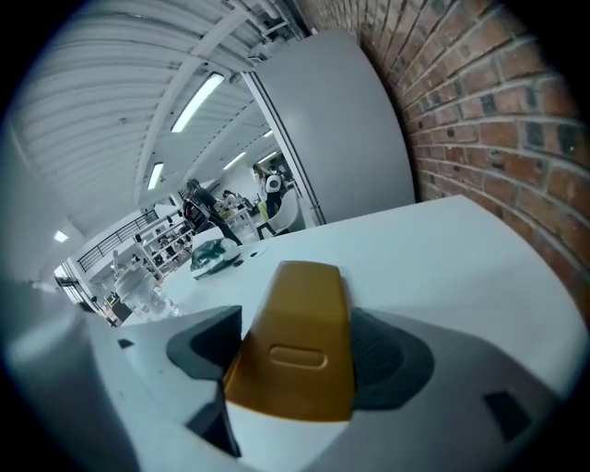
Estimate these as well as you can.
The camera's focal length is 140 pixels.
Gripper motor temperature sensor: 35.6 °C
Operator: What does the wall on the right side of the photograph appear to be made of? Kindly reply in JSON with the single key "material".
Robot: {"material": "brick"}
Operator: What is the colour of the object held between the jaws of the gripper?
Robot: The held object is a golden, brownish-yellow colour.
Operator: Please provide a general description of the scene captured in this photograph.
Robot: The wide-angle view shows a gripper holding an object above a pale work surface in a large indoor workspace. People, furniture and shelving are visible in the background beneath a ceiling fitted with bright lights. A plain panel and a wall stand on the right-hand side.
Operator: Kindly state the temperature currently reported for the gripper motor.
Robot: 35.6 °C
Operator: What's the depth of the point at (240,151) in this frame in centimeters?
Robot: 431.6 cm.
Operator: The point at (296,347) and the point at (168,241): which one is nearer to the camera?
Robot: The point at (296,347).
